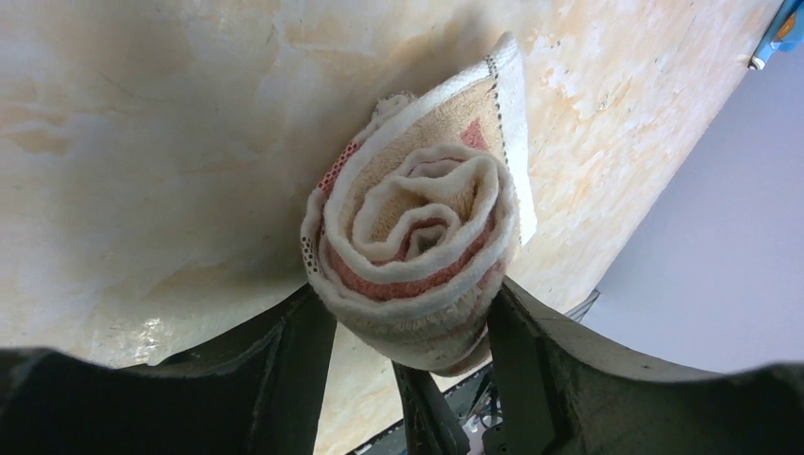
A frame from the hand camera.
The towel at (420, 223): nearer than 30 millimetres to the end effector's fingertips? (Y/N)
N
